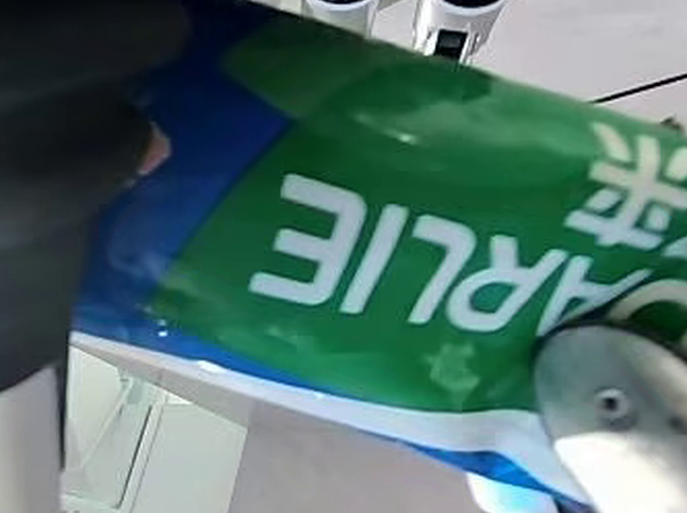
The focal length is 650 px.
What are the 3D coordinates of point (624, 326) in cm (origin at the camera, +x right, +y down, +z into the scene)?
(4.4, 1.1, 10.9)

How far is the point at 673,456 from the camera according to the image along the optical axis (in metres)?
0.082

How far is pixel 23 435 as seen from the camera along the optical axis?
0.077 m

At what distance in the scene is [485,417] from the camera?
0.117 metres

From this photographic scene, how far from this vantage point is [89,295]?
0.377 ft

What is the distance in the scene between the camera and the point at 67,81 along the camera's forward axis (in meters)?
0.061

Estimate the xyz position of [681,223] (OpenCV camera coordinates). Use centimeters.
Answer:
(5.5, -0.5, 11.6)

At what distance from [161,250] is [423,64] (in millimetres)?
54

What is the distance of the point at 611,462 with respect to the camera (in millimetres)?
84

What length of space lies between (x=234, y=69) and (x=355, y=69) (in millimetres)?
20

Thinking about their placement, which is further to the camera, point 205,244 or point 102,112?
point 205,244

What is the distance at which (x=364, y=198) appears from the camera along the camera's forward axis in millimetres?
105

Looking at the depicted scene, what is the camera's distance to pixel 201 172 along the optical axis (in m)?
0.103

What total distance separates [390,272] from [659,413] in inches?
1.60

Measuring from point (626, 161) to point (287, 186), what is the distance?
0.056m

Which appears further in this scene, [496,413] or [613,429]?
[496,413]

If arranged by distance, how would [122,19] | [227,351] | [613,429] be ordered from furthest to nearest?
[227,351], [613,429], [122,19]
